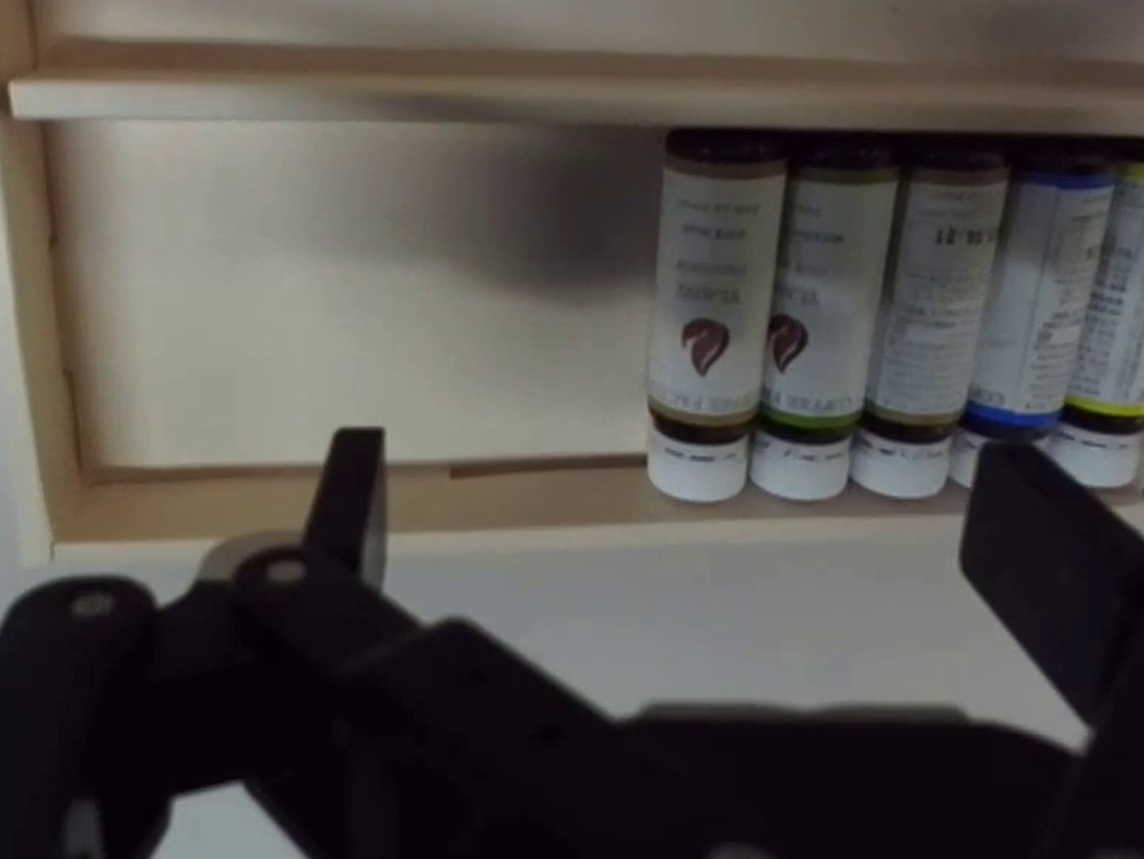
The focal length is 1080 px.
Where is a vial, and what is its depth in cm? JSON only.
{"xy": [726, 164], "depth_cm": 20.9}
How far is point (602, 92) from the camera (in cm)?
20.8
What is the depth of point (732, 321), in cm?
21.9
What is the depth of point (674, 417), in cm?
23.2
